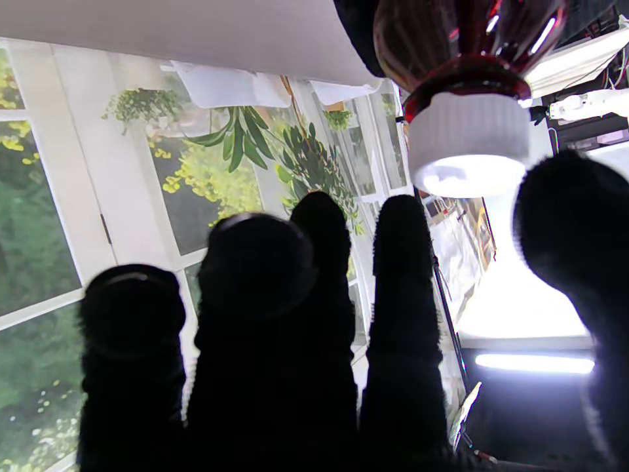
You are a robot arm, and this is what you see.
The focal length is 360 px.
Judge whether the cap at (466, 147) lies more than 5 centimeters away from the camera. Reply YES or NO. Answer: YES
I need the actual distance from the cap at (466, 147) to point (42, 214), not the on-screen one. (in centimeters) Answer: 43.8 centimeters
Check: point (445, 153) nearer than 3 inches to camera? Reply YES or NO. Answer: NO
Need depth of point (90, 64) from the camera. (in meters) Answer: 0.424 meters
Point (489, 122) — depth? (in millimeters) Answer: 97 millimeters
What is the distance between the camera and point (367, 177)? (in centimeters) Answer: 119.2 centimeters
